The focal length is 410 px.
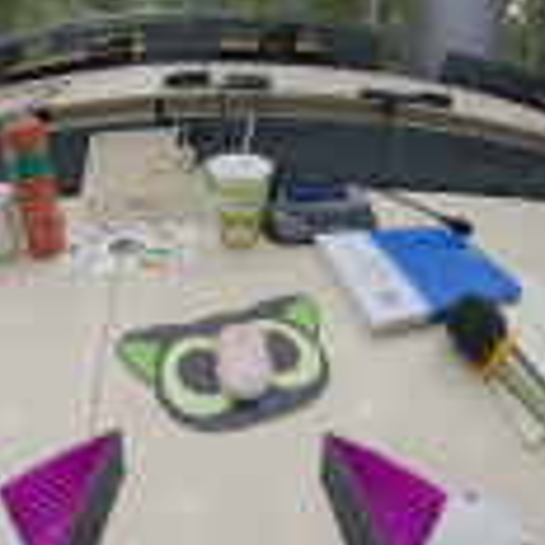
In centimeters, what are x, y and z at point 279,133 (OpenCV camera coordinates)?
(4.7, -68.3, 195.4)

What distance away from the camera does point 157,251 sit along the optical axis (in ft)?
2.019

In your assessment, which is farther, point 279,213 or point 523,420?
point 279,213

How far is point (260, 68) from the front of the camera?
213.1 centimetres

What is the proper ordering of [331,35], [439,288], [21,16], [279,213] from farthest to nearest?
1. [21,16]
2. [331,35]
3. [279,213]
4. [439,288]

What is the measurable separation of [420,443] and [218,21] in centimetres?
489.9

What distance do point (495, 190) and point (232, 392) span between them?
2.692 meters

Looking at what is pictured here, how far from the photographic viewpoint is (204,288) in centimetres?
55.3

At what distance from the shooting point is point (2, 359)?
0.411 m

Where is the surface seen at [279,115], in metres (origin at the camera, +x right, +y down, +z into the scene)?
(0.044, -0.681, 1.695)

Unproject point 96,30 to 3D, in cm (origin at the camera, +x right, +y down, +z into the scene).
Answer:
(-203.4, -299.0, 403.0)

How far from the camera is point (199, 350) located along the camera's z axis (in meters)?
0.462

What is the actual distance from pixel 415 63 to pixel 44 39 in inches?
168.36

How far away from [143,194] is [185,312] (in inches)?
10.00

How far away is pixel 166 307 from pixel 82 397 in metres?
0.168

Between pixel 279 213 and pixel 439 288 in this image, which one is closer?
pixel 439 288

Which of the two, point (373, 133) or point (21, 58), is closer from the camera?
point (373, 133)

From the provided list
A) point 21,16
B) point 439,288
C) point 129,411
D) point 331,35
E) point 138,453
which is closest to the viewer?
point 138,453

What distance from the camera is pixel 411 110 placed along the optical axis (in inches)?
69.69

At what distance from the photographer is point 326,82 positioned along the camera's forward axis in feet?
6.279

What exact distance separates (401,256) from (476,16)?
3947 mm

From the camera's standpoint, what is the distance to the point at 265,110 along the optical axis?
1.644 meters

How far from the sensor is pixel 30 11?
362.1cm
